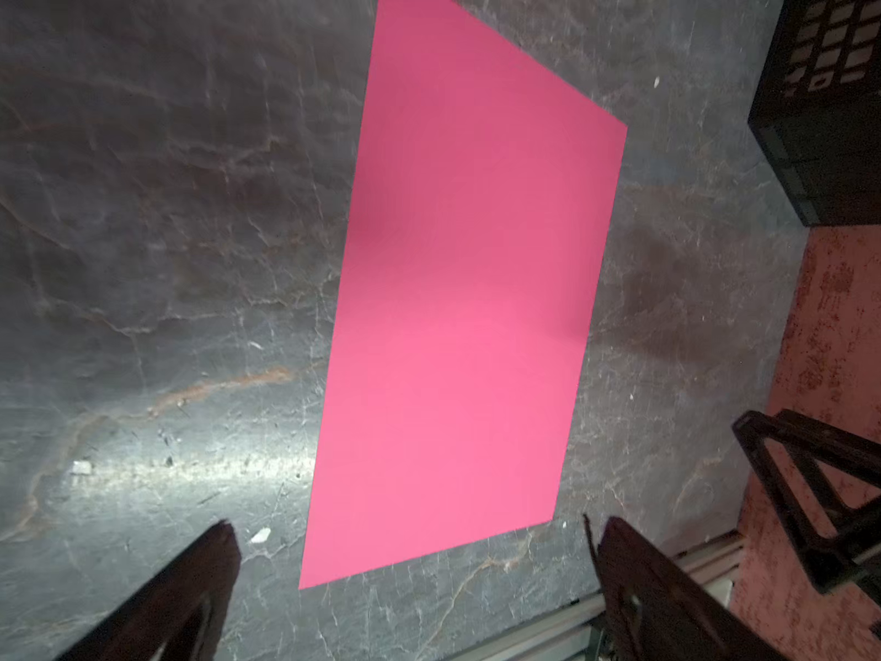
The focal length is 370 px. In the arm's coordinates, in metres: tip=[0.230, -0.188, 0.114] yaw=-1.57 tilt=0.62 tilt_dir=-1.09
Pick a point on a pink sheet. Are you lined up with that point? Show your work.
Pink sheet: pixel (489, 166)
Spot straight below the gripper: (302, 402)
Error right in the image ≈ 0.116 m
Error up in the image ≈ 0.114 m
Image right, in the arm's axes = (cos(yaw), sin(yaw)) = (cos(-1.57), sin(-1.57)) = (0.001, -1.000)
Image up, in the arm's axes = (-sin(yaw), cos(yaw)) = (1.000, 0.001)
Move = error right × image right + error up × image up = 0.116 × (0.001, -1.000) + 0.114 × (1.000, 0.001) = (0.114, -0.116) m
Goal = tip + move = (0.230, -0.188) + (0.114, -0.116) = (0.344, -0.304) m
Distance to move = √(0.114² + (-0.116)²) = 0.163 m
Lined up (within 0.02 m)? 0.163 ≥ 0.02, so no
